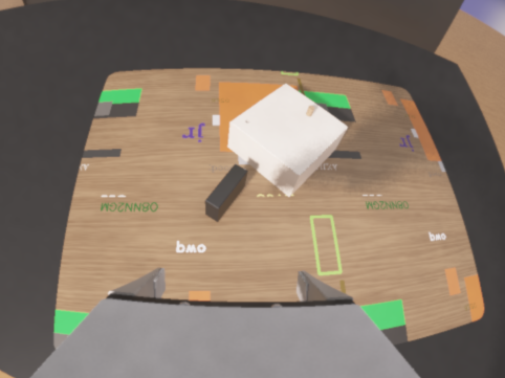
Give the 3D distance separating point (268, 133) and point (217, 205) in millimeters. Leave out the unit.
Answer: 93
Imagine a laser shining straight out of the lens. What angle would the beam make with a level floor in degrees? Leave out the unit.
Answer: 60
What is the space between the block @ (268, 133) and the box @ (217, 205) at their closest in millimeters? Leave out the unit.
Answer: 25
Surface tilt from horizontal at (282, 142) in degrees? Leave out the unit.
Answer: 0
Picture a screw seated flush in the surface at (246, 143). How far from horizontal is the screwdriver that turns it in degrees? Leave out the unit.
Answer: 0
